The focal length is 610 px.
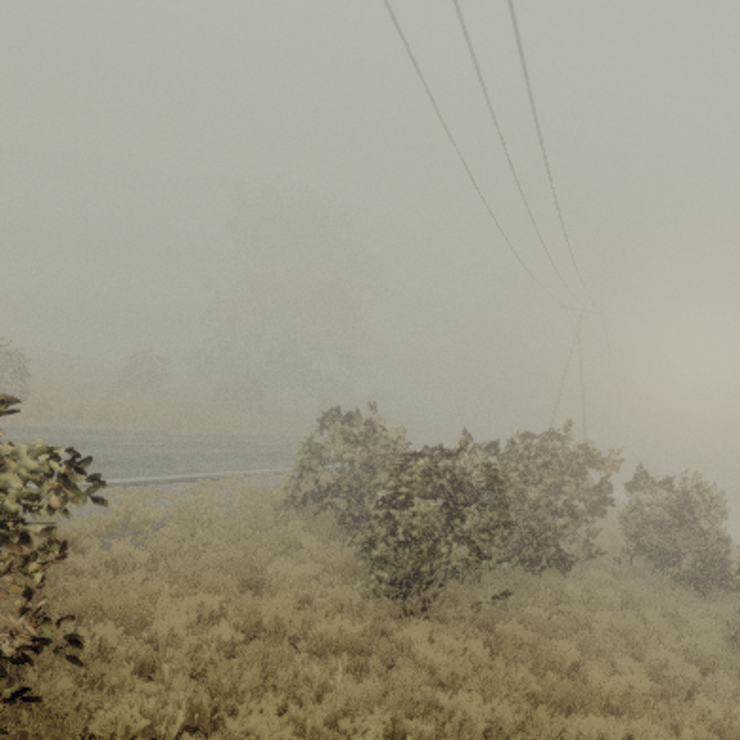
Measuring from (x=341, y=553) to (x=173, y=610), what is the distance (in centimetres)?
504

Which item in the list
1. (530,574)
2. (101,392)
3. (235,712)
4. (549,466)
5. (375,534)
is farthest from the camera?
(101,392)

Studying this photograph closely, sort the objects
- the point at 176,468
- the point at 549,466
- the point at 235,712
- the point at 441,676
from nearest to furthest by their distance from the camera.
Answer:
the point at 235,712
the point at 441,676
the point at 549,466
the point at 176,468

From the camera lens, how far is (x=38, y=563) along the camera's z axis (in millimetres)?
6188

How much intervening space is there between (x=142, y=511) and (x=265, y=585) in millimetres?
3586

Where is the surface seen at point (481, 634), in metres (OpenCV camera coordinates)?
(1.73, 4.13, 8.80)

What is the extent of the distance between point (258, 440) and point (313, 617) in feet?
68.0

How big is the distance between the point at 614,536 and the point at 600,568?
5.17m

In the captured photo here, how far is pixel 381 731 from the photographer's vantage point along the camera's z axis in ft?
18.3

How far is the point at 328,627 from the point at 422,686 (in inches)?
62.1

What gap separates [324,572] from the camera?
10.7 metres

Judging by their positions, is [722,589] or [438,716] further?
[722,589]

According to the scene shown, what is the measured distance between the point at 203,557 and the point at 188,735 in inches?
199

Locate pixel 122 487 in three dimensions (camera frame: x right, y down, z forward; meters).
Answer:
(-5.80, 2.96, 15.38)

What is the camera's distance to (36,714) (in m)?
5.24

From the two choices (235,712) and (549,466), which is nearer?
(235,712)

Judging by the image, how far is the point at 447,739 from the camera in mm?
6227

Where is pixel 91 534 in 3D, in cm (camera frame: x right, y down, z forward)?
(-464, 291, 1093)

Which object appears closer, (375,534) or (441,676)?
(441,676)

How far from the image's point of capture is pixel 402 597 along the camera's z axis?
10.7 metres
